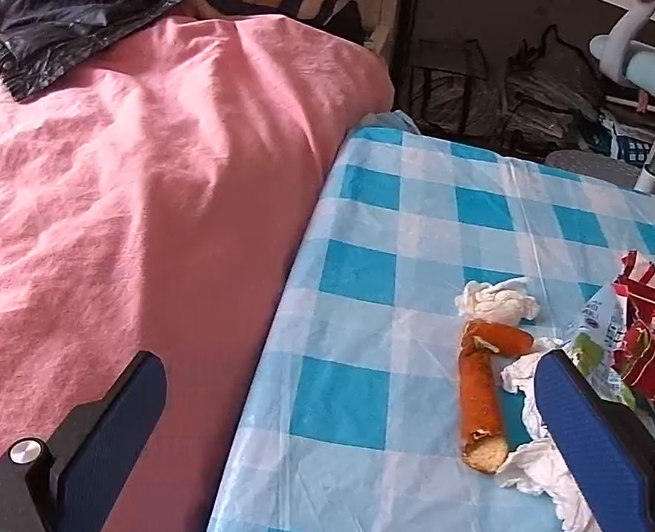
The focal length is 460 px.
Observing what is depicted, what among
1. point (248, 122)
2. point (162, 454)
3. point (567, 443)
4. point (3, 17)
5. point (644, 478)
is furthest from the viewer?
point (3, 17)

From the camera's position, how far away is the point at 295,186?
1.310 ft

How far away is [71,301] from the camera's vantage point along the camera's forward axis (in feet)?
0.775

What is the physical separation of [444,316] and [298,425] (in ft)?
0.440

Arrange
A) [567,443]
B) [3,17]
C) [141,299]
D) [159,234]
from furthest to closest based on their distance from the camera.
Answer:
[3,17], [159,234], [141,299], [567,443]

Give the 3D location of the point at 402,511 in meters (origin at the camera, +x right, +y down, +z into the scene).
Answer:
(0.038, 0.131, 0.217)

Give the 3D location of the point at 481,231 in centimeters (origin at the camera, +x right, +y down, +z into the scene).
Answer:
(13.8, -3.0, 39.5)

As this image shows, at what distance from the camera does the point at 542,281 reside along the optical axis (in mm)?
354

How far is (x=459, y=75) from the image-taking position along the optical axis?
49.55 inches

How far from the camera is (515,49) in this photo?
4.576ft

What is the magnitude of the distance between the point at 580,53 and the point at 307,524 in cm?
167.7

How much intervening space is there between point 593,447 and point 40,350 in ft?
0.820

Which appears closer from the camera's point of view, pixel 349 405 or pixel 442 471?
pixel 442 471

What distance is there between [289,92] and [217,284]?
0.263 m

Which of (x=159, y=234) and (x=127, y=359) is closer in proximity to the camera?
(x=127, y=359)

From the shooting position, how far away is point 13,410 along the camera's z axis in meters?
0.185

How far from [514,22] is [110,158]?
1506 mm

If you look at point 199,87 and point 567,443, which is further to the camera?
point 199,87

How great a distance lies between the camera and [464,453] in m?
0.239

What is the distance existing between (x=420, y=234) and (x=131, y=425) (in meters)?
0.321

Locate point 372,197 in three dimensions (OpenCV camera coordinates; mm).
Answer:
(41, -62, 412)

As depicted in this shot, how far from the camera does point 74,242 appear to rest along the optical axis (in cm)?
25.9

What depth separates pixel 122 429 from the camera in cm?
9.0
